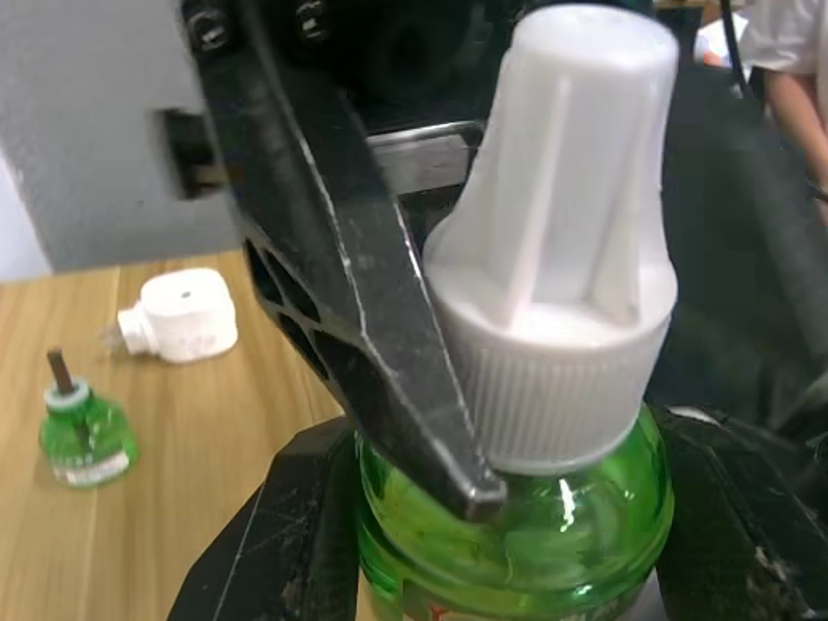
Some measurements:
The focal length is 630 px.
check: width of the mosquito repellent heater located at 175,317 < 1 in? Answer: no
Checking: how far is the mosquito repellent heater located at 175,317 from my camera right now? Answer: approx. 374 mm
